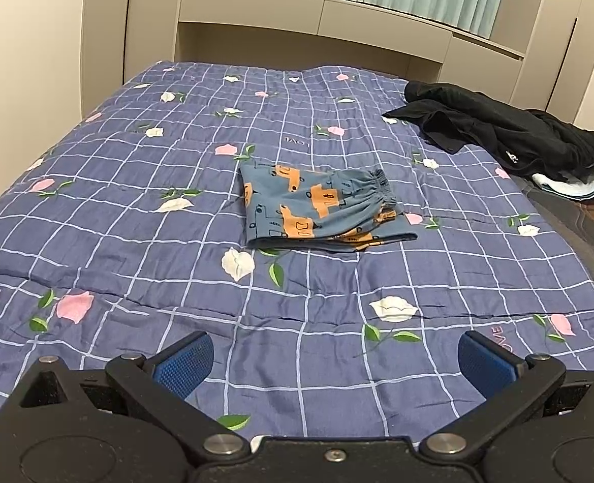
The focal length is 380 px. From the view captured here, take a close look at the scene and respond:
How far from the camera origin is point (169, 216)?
49.1 cm

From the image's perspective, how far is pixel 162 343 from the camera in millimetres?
327

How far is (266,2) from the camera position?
1.528 m

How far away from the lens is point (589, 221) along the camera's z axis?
791 mm

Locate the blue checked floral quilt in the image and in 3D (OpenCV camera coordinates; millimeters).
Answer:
(138, 218), at (-213, -31, 481)

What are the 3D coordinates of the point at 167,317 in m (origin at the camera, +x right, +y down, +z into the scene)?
(-0.128, 0.074, 0.355)

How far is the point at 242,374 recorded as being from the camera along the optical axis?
32.4 centimetres

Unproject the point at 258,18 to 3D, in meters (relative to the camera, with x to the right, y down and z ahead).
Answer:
(-0.206, -1.047, 1.573)

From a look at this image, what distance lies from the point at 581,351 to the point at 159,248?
54.3cm

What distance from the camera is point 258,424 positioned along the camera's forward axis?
0.286 m

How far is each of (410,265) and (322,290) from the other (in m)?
0.123

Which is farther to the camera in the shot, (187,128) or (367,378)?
(187,128)

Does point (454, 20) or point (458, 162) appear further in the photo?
point (454, 20)

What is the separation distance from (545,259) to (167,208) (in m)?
0.588

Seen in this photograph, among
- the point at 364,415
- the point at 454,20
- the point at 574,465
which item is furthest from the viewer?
the point at 454,20

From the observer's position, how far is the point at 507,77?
67.15 inches

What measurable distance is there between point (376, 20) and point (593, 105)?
140.0cm

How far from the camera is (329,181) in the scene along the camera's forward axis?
575mm
